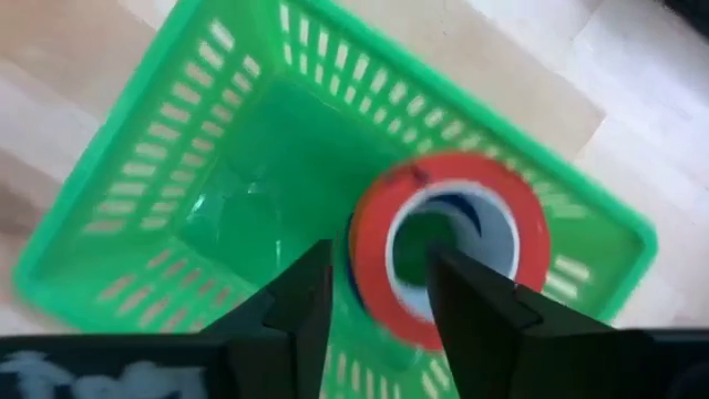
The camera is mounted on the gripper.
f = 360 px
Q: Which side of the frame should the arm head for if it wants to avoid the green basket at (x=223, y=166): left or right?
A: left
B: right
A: B: right
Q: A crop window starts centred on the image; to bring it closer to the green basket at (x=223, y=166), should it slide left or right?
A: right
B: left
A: B: left
